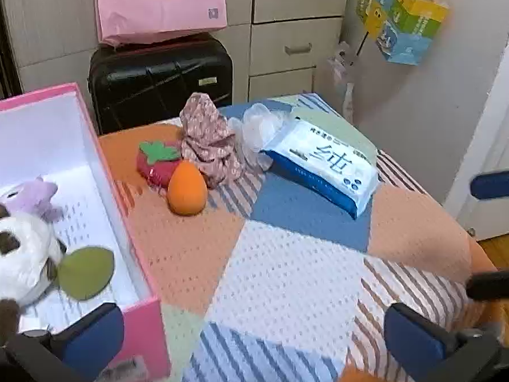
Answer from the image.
Question: To bring the orange soft toy at [185, 187] to the purple plush at [30, 197], is the motion to the right or to the left in the image?
Answer: left

Question: Which way, closer to the camera or farther from it, must the black suitcase at [137, 86] be carried to arrive at the purple plush at [30, 197]?
Answer: closer

Question: Toward the black suitcase at [137, 86] in the image: is the orange soft toy at [185, 187] moved up or down?
Answer: up

Question: From what you can see on screen, is the black suitcase at [137, 86] up or down from the purple plush at [30, 197]?
Answer: up

Question: depth check: moving the orange soft toy at [185, 187] to the black suitcase at [137, 86], does it go closer to the camera or farther from it?
Answer: farther

